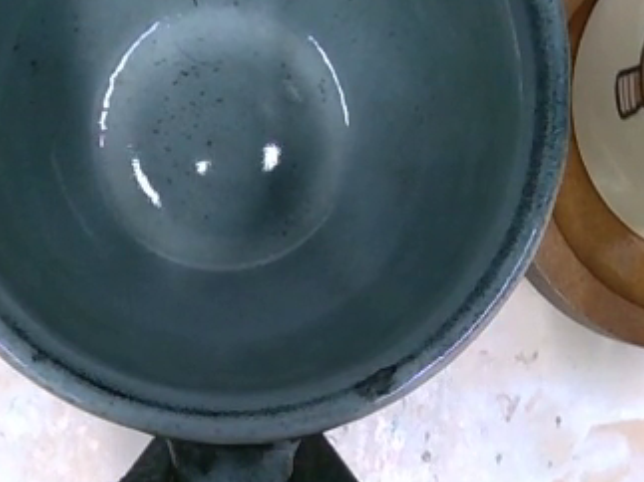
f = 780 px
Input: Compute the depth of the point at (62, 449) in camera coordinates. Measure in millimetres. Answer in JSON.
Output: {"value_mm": 180}
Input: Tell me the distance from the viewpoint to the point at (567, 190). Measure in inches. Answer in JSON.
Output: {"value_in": 7.5}
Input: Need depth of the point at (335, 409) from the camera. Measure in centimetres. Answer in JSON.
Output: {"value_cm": 9.5}
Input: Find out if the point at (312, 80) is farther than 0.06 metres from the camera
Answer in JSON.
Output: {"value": true}
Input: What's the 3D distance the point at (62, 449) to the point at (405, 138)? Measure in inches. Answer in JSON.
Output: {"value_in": 4.5}
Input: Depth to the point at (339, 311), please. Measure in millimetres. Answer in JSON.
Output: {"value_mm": 115}
